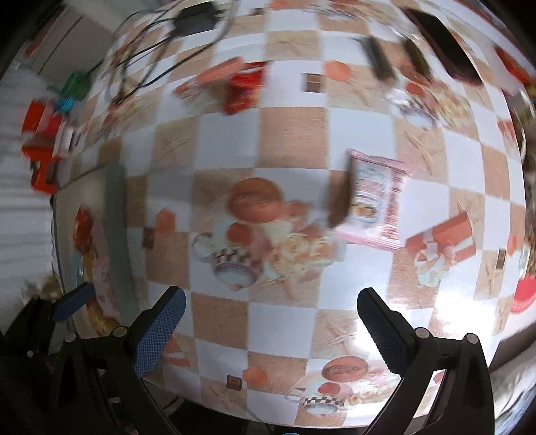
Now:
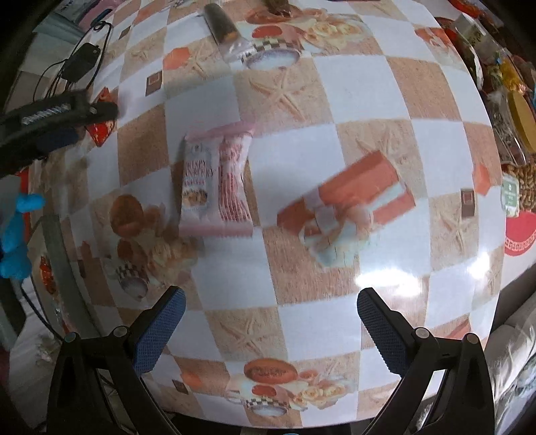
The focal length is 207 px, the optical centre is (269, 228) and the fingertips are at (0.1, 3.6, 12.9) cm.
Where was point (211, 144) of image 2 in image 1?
[385, 172]
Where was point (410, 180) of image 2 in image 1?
[477, 236]
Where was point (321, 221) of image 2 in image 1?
[428, 252]
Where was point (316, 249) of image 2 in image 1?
[421, 270]
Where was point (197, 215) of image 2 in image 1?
[362, 225]
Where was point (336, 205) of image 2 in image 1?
[439, 243]
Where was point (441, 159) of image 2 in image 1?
[493, 226]
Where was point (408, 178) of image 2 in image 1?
[476, 235]
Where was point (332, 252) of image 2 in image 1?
[428, 275]
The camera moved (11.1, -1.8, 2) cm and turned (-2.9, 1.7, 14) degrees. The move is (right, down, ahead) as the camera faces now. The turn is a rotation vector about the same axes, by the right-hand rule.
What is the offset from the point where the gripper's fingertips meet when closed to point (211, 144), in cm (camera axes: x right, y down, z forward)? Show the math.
In image 1: (385, 172)
Lens distortion: too large to triangulate
Depth ≈ 13.9 cm
Right of the camera ≈ -4.2 cm
Down from the camera ≈ -6.2 cm
Offset = (right, down, depth) − fingertips = (-4.2, -6.2, 13.9) − (0.1, 3.6, 12.9) = (-4.3, -9.8, 1.0) cm
Between the fingers? no
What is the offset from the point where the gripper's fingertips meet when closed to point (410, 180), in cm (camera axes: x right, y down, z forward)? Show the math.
In image 1: (477, 236)
Lens distortion: too large to triangulate
Depth ≈ 12.3 cm
Right of the camera ≈ 10.4 cm
Down from the camera ≈ -3.6 cm
Offset = (right, down, depth) − fingertips = (10.4, -3.6, 12.3) − (0.1, 3.6, 12.9) = (10.3, -7.2, -0.6) cm
Between the fingers? no
